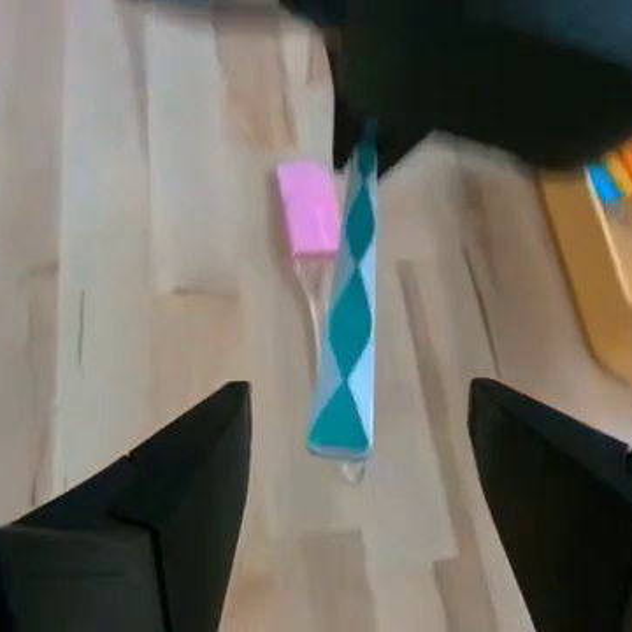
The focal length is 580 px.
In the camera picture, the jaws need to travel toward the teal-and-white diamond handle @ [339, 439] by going down.
